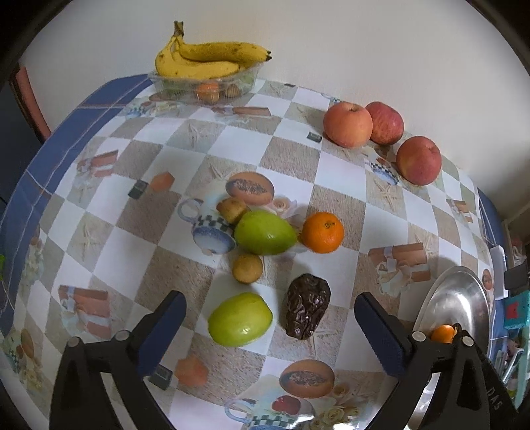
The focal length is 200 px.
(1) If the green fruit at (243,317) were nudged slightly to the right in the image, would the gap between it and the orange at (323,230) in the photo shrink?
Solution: yes
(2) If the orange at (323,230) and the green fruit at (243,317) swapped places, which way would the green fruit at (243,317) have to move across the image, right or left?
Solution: right
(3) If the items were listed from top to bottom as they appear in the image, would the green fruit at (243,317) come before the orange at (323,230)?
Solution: no
